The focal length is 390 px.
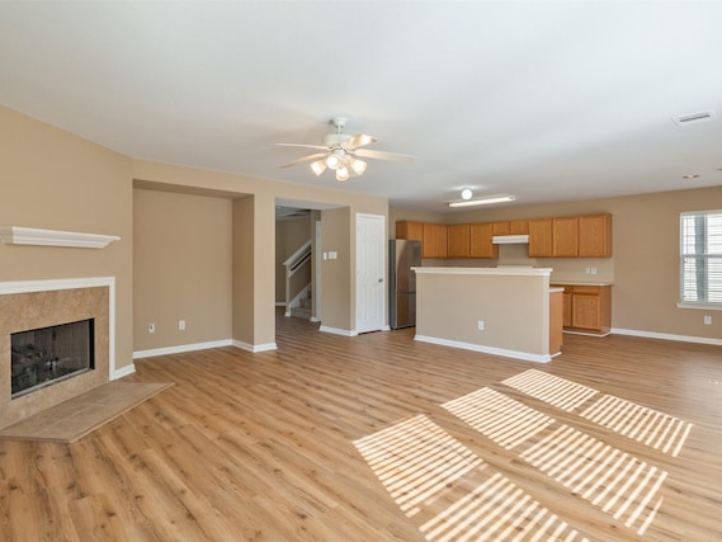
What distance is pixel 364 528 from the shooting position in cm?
189

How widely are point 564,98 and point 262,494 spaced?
3.32m

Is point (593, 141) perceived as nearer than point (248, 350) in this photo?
Yes

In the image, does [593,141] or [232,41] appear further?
[593,141]

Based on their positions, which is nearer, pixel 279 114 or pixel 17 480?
pixel 17 480

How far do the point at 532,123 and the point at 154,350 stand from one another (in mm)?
5204

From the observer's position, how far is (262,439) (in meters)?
2.82

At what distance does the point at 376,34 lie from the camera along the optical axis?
2073mm

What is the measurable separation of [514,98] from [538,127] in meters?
0.80

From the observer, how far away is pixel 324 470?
2417 millimetres

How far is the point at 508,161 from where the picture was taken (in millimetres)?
4763

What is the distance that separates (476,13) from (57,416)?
4095 millimetres

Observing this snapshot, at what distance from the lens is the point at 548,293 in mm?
5145

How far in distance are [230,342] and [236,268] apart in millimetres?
1144

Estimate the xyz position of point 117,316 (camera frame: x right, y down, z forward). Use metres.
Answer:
(-2.69, 0.50, 4.20)

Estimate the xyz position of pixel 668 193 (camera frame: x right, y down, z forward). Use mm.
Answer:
(5107, -1291, 6723)

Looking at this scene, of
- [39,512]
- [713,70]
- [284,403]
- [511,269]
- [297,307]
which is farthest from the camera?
[297,307]

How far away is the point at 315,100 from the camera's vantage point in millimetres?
2878

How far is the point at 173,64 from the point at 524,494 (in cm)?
323

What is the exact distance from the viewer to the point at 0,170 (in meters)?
2.92

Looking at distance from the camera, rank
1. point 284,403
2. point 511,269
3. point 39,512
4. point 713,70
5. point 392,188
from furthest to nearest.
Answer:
point 392,188
point 511,269
point 284,403
point 713,70
point 39,512

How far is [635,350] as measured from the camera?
5842 millimetres

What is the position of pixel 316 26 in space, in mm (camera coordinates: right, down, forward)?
(-230, -1250, 1988)
